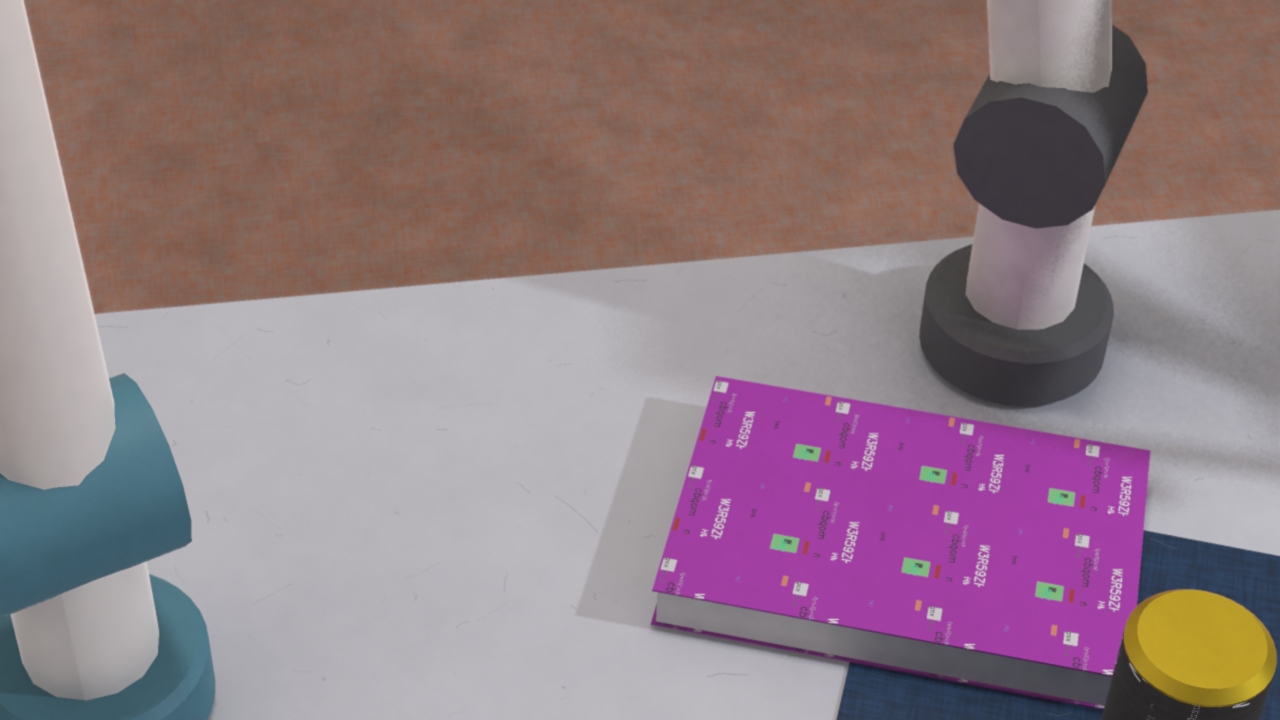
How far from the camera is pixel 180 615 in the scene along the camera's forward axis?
93.2cm

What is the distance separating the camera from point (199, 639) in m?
0.924

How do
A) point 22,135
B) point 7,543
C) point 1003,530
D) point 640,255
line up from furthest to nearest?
point 640,255 > point 1003,530 > point 7,543 > point 22,135

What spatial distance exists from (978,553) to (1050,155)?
0.569ft

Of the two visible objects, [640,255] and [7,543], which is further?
[640,255]

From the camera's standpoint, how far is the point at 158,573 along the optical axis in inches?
39.19

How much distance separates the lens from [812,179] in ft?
7.554

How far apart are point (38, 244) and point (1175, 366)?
570 mm

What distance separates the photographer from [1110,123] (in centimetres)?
99.0

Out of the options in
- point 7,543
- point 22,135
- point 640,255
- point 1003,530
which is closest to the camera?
point 22,135

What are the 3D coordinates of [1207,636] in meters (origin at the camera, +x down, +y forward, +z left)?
(0.097, 0.805, -0.198)

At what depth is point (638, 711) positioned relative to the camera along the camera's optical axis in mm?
946

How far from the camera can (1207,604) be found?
816mm

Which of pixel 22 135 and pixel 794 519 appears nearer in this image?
pixel 22 135

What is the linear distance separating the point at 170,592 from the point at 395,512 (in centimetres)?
12.1

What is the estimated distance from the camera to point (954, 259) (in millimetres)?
1109

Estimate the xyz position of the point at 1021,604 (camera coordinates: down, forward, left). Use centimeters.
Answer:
(10.2, 96.3, -15.9)

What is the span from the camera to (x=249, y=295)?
215.3 cm

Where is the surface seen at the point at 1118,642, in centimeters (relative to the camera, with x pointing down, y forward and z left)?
(11.6, 94.9, -19.7)

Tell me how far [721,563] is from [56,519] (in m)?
0.288

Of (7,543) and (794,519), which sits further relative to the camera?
(794,519)

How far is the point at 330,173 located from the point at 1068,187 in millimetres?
1390

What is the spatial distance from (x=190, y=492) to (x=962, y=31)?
5.323ft
